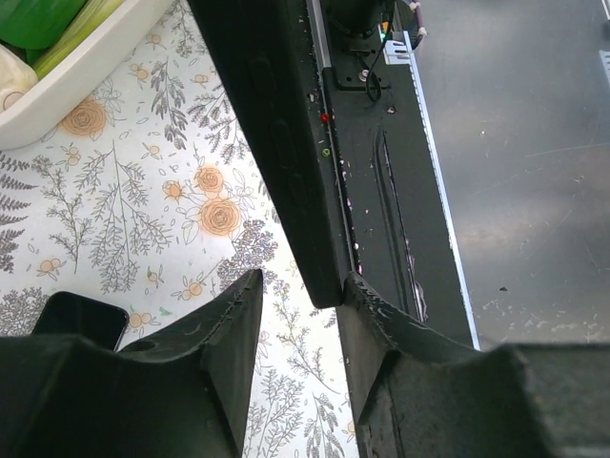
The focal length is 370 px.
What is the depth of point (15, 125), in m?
0.298
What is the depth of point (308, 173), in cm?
7.3
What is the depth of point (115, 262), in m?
0.354
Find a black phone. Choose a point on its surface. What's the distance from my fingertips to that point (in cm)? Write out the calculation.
Where the fingertips would meet: pixel (301, 280), depth ~ 14.9 cm
Black phone: pixel (69, 314), depth ~ 32.9 cm
Ahead = object depth - fingertip depth = 32.9 - 14.9 = 18.0 cm
Right of the fingertips ~ -21.1 cm
Down from the fingertips ~ 5.4 cm
Distance = sqrt(ahead**2 + right**2 + down**2) = sqrt(18.0**2 + (-21.1)**2 + 5.4**2) = 28.3 cm
